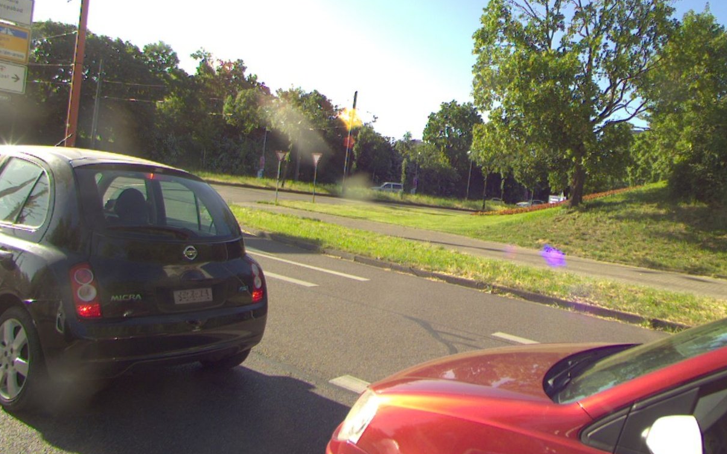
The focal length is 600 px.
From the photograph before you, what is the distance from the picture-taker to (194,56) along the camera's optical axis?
76.3 meters

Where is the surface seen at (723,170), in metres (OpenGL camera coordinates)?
(12.47, 1.86, -19.39)

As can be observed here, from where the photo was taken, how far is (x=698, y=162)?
20.7m

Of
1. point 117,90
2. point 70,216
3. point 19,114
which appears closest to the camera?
point 70,216

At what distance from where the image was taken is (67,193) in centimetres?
376

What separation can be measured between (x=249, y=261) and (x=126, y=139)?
72740mm

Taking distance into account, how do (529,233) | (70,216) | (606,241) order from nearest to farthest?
(70,216) < (606,241) < (529,233)

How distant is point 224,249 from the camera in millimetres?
4296

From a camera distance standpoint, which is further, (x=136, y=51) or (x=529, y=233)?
(x=136, y=51)

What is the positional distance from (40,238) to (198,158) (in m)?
74.7

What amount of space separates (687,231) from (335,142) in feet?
212

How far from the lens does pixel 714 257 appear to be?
1593 centimetres

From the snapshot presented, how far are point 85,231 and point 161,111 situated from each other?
71.2m

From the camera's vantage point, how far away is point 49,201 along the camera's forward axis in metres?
3.85

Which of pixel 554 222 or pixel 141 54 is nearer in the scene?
pixel 554 222

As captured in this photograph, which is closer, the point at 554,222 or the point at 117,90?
the point at 554,222

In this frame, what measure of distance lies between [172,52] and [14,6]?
187 feet

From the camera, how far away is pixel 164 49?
7599 centimetres

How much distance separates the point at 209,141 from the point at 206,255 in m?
70.8

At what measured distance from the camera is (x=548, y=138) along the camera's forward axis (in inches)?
776

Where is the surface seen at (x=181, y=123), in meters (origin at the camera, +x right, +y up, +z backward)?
(-21.80, 12.22, -74.57)

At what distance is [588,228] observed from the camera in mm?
20662

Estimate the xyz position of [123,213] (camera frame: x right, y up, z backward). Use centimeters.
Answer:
(-183, 11, -483)
